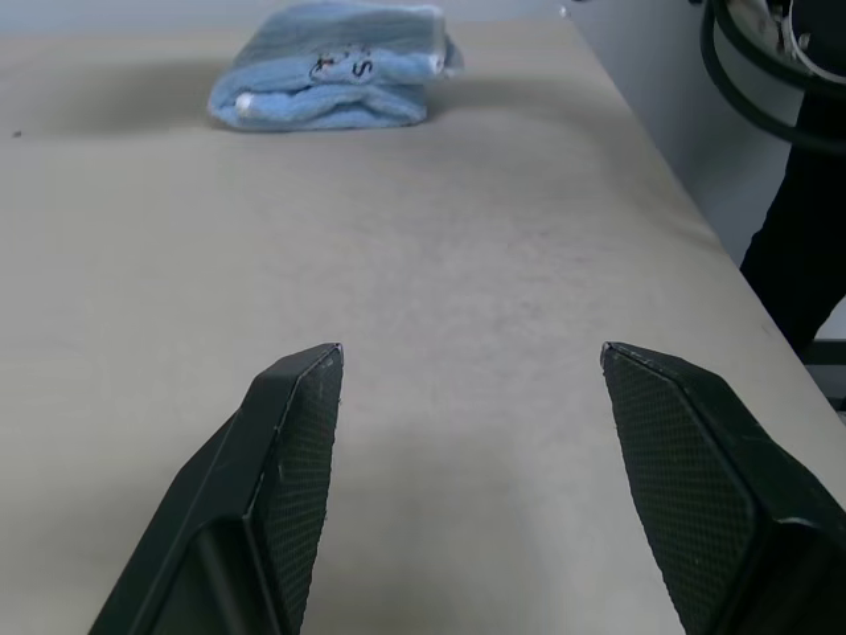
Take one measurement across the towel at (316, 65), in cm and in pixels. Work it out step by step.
Real span: about 15.9 cm
Opposite edges: (229, 69), (461, 61)
Span in the image = sqrt((461 - 229)^2 + (69 - 61)^2) = 232 px
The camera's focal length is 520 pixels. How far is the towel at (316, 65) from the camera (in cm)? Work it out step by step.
Depth = focal length * real span / span in the image = 520 * 15.9 / 232 = 35.6 cm
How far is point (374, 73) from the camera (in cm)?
34.2
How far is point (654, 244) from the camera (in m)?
0.24
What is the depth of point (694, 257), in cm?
23.7
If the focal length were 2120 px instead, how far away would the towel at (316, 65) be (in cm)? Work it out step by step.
Depth = focal length * real span / span in the image = 2120 * 15.9 / 232 = 145.3 cm
